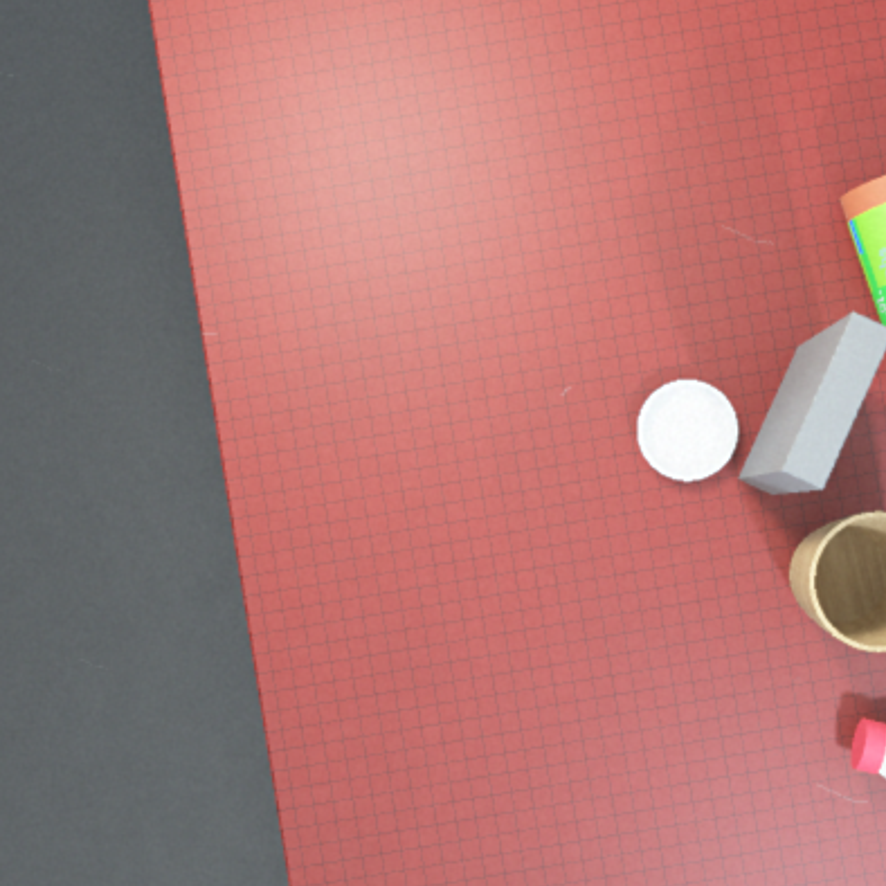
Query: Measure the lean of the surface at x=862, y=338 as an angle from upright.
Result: 90°
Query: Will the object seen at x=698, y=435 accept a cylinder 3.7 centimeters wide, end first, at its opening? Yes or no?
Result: Yes
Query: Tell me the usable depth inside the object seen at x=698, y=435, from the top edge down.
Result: 0.9 centimeters
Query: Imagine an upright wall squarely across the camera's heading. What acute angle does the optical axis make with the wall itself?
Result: 4°
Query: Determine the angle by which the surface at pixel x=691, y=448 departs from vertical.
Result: 89°
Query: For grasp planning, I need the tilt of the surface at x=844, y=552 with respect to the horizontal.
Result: 0°
